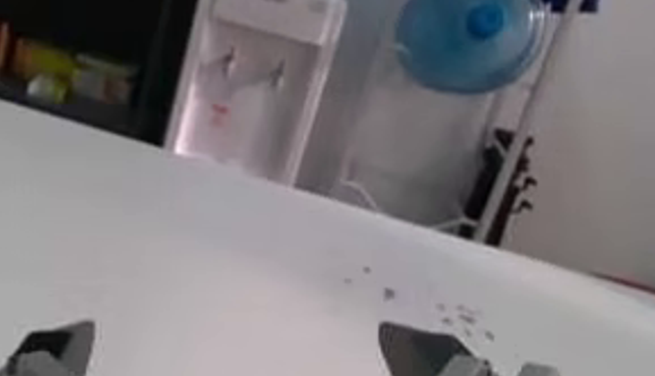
Q: Which sits further from the lens, the surface at (257, 214) or the surface at (565, 78)? Tell me briefly.
A: The surface at (565, 78) is deeper.
Q: What is the direct line distance between the surface at (565, 78) and the surface at (225, 150)? Report lengths in feet. Tell me briefly.
A: roughly 2.9 feet
Q: Check if the surface at (492, 121) is closer to camera than the surface at (177, 123). (yes/no)
A: no
Q: Find the depth of the surface at (492, 236). Report lengths in feet. Tell me briefly.
A: Roughly 6.5 feet from the viewpoint.
Q: Range to the surface at (492, 325)? Report lengths in feet. Tell me briefly.
A: It's about 1.8 feet away.
